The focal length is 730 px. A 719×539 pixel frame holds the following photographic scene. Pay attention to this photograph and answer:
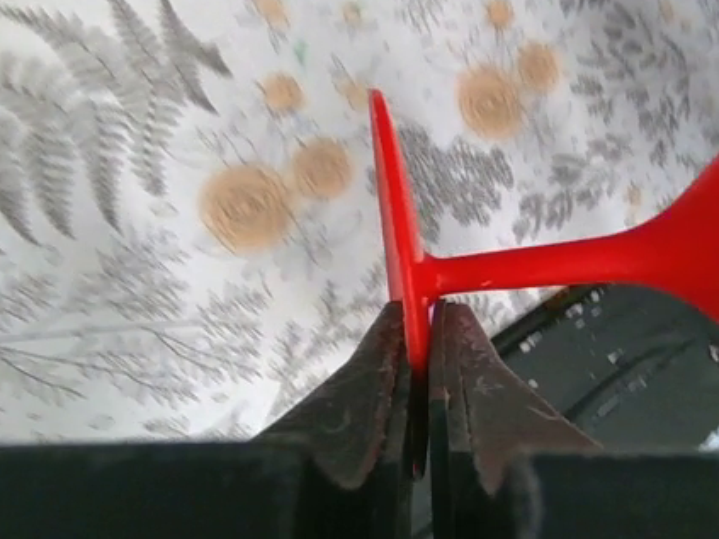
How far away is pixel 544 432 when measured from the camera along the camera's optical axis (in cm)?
8.0

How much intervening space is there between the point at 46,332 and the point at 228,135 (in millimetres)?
111

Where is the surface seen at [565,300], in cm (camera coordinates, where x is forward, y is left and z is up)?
(40.1, -11.6, -1.7)

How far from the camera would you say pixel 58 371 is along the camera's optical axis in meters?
0.30

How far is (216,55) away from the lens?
0.34 metres

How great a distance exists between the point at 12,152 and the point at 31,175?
0.45 inches

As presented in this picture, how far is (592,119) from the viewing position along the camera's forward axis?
1.371 feet

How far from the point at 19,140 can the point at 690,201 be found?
263 millimetres

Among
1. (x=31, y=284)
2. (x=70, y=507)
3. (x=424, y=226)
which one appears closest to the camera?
(x=70, y=507)

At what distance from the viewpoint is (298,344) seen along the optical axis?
1.121 feet

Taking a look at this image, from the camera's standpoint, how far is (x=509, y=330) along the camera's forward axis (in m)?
0.39

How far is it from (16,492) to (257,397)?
303mm

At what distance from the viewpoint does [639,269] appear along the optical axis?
138 mm

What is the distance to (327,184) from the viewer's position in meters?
0.35

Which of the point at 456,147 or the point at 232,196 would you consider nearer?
the point at 232,196

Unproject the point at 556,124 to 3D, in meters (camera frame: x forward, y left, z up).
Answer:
(0.408, -0.114, 0.083)

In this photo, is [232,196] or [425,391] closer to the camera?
[425,391]

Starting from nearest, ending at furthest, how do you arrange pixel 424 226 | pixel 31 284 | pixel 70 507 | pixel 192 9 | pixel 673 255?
pixel 70 507 → pixel 673 255 → pixel 31 284 → pixel 192 9 → pixel 424 226

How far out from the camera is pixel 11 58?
0.30 meters

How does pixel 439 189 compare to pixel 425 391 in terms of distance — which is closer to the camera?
pixel 425 391

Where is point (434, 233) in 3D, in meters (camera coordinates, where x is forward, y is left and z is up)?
(0.372, -0.039, 0.018)

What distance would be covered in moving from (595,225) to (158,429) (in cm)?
25.7

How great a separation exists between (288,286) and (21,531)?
30.8cm
